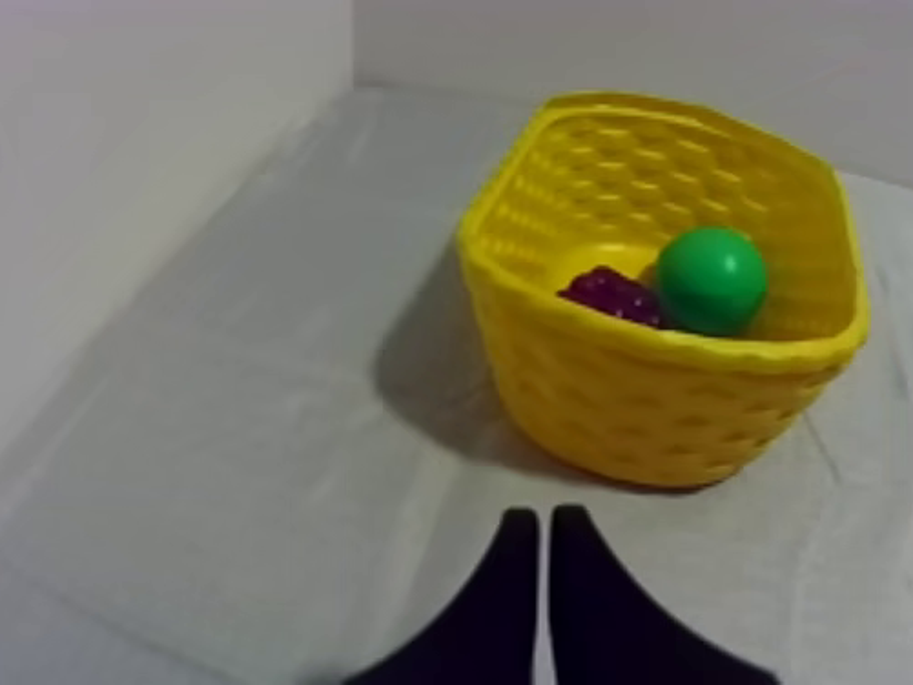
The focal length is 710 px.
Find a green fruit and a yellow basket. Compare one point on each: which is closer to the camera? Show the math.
Green fruit: at (709, 265), depth: about 41.2 cm
Yellow basket: at (653, 405), depth: about 30.1 cm
Depths: 30.1 < 41.2
Closer to the camera: yellow basket
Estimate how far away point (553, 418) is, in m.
0.333
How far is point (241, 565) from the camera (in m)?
0.309
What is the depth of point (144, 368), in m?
0.405
